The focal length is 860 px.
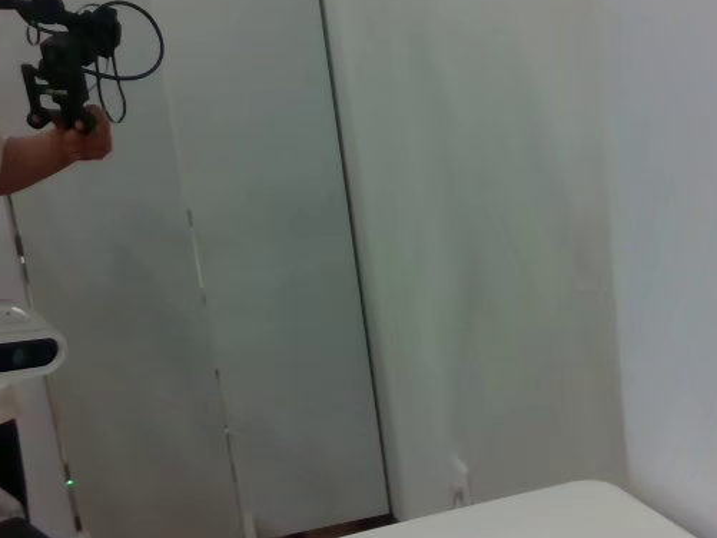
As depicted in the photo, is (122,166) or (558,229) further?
(122,166)

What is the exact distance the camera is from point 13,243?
1780 millimetres

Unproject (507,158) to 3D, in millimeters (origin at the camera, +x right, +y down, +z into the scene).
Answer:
(200, -149, 1163)

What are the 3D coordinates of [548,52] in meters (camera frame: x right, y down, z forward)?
(0.225, -0.257, 1.030)

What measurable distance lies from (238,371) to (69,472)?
0.415 meters

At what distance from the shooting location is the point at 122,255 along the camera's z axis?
1.798 meters

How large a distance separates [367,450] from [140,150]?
804 mm

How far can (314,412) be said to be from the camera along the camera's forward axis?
1906mm

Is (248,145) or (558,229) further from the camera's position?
(248,145)

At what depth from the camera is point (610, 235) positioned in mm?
768

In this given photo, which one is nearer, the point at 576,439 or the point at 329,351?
the point at 576,439

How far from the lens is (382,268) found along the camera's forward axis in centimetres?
169.3

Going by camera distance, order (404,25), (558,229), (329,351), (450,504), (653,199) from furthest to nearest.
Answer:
(329,351)
(450,504)
(404,25)
(558,229)
(653,199)

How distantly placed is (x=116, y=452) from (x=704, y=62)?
1598mm

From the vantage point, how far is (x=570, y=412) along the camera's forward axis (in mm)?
1115

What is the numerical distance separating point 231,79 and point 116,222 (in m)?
0.373

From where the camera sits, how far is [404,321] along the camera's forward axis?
5.372ft

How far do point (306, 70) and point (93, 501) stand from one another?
104.1 cm

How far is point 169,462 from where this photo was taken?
1912 mm

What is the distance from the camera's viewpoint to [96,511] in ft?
6.322

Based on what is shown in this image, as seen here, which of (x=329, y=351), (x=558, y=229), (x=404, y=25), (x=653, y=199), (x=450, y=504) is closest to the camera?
(x=653, y=199)

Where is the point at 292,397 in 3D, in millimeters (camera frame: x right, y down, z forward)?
(-144, 281, 1895)

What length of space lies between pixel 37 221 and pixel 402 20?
860 millimetres
